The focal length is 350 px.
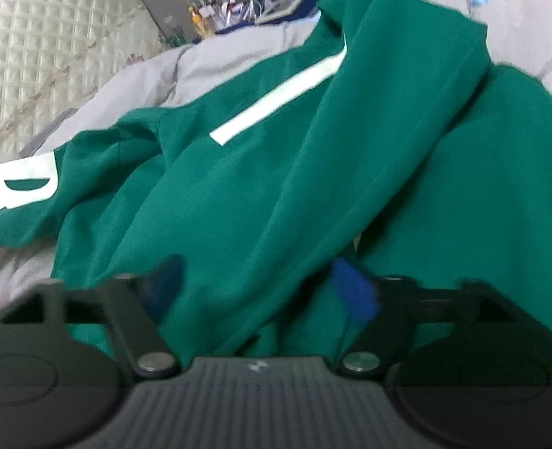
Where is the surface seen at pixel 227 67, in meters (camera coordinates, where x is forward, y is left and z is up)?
(0.538, 0.081, 0.264)

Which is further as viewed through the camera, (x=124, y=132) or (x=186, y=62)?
(x=186, y=62)

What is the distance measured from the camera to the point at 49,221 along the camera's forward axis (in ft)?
1.266

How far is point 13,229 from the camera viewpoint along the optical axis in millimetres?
385

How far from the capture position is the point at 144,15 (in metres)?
0.909

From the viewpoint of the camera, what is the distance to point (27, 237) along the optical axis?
38.2cm

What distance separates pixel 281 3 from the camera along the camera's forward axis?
984mm

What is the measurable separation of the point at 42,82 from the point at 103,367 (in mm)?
955

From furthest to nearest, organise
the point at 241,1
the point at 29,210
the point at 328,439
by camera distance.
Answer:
the point at 241,1 → the point at 29,210 → the point at 328,439

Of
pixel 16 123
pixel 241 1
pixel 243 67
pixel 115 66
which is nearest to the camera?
pixel 243 67

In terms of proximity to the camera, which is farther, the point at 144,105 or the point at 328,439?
the point at 144,105

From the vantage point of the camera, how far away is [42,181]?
431mm

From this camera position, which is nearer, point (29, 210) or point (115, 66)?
point (29, 210)

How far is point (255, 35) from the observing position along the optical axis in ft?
1.814

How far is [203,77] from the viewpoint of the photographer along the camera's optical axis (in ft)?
1.828

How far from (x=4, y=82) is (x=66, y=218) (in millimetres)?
595

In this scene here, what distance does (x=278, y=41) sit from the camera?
51.7 centimetres

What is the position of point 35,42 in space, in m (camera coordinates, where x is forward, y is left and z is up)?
(0.651, 0.639, 0.460)

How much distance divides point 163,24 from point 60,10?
40.4 cm

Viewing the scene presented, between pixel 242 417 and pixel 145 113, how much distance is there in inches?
18.07

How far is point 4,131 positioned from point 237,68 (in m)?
0.632

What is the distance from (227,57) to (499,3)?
0.447 metres

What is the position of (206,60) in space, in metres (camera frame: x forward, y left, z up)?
(0.565, 0.126, 0.295)
